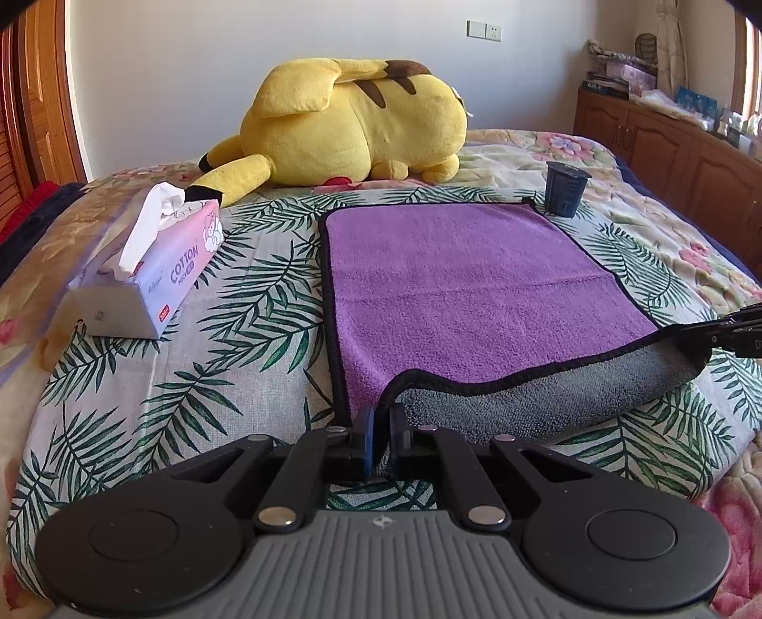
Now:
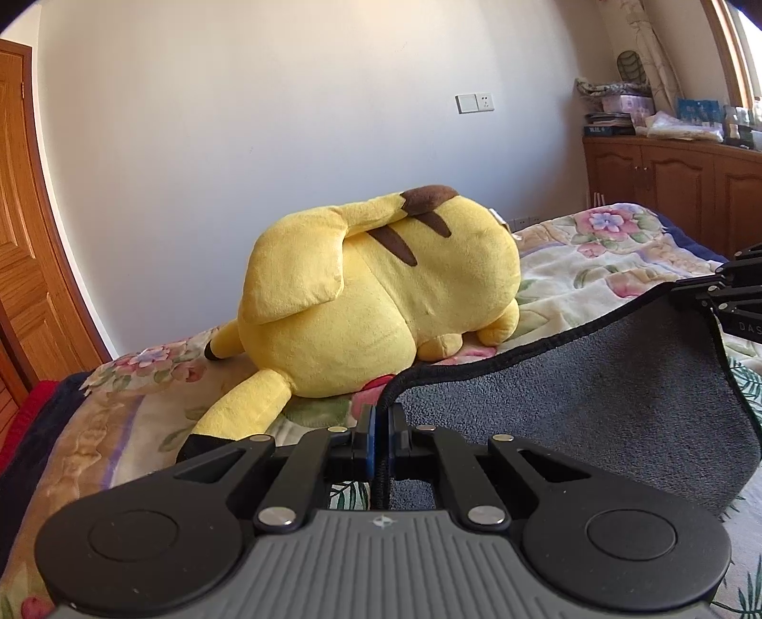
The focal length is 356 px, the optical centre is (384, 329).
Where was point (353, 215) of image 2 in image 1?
[347, 66]
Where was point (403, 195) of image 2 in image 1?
[387, 62]
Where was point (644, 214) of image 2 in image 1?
[602, 151]
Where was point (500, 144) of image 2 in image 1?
[498, 71]
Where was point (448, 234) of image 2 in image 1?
[413, 93]
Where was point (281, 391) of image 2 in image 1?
[264, 169]
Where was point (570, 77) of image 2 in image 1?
[583, 36]
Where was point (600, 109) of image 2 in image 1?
[603, 71]
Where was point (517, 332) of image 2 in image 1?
[453, 179]
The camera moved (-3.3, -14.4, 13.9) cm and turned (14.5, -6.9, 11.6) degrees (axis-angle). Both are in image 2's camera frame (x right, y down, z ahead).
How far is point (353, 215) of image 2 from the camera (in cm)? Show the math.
Same point in image 1: (347, 66)
Lens distortion: too large to triangulate
Estimated depth ≈ 40.7 cm
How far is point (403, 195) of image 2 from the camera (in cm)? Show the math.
Same point in image 1: (387, 62)
Lens distortion: too large to triangulate
Estimated depth ≈ 42.3 cm
